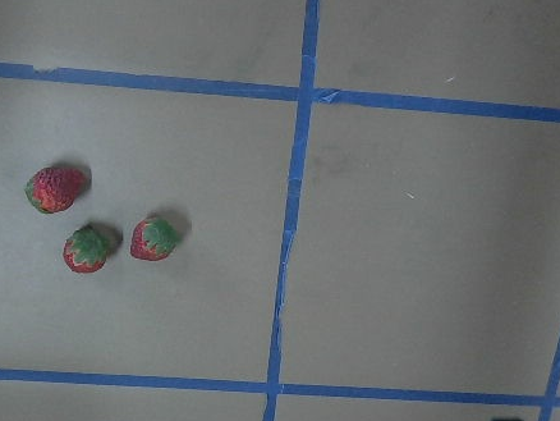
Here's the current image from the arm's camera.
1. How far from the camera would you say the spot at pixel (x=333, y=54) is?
The depth is 0.415 meters.
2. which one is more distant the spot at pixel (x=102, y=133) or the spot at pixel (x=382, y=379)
I'd go with the spot at pixel (x=382, y=379).
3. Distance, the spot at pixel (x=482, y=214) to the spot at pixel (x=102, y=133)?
~0.287 meters
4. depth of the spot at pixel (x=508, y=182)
Roughly 0.450 meters from the viewpoint.
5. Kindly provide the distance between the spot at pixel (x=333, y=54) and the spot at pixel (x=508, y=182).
Roughly 0.163 meters.
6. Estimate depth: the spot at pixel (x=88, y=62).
I'd say 0.404 meters.
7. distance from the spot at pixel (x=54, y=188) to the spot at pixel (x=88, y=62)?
Best guess: 0.090 meters.
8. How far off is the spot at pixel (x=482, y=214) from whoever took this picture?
Around 0.455 meters.
